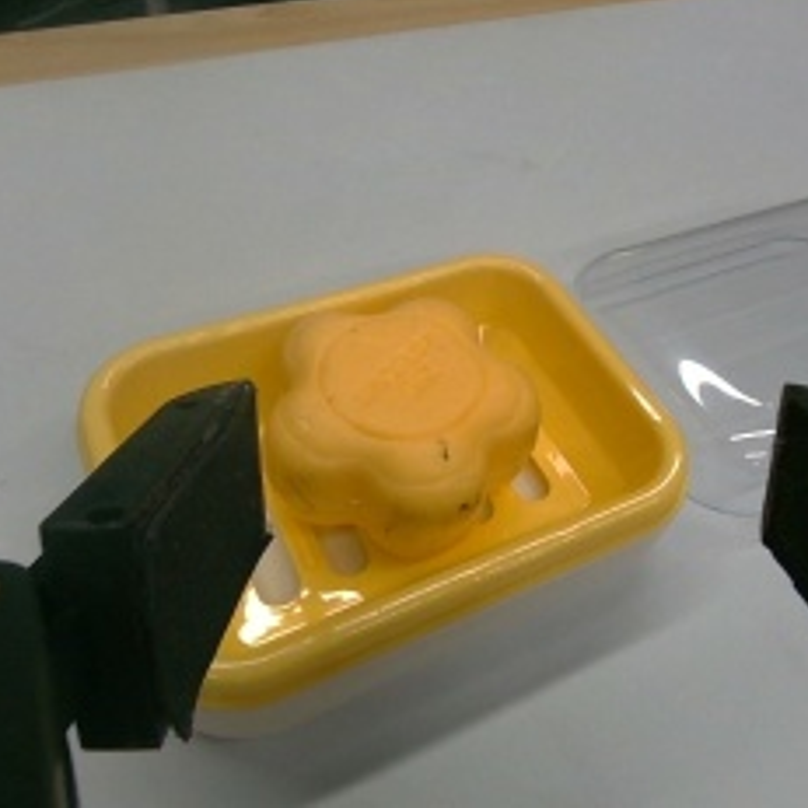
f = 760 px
Compute the norm of the vector from the lid @ (781,295) to the flower-shaped soap @ (400,428).
approx 0.179 meters
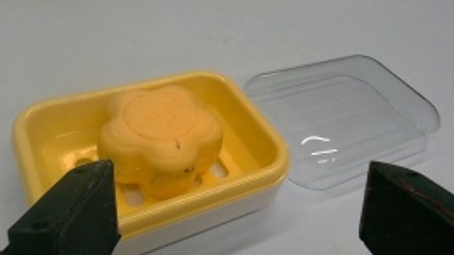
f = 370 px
Compute the norm of the vector from the lid @ (352,118) to the yellow soap dish @ (56,124).
approx 0.210 meters
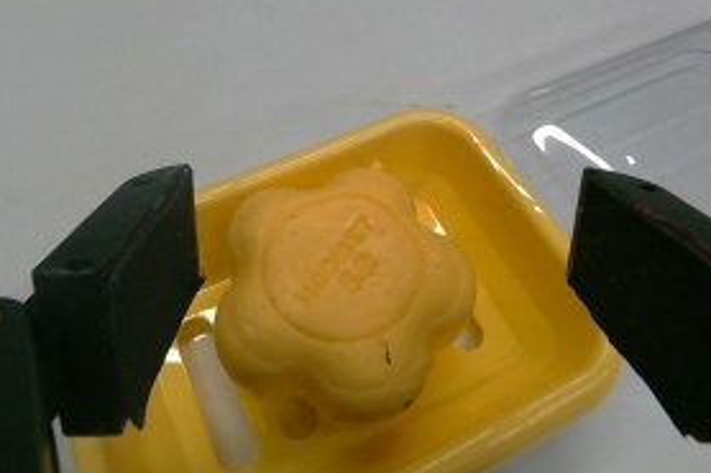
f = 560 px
Compute the norm of the vector from the yellow soap dish @ (528,369) to the flower-shaped soap @ (346,302).
approx 0.058 meters
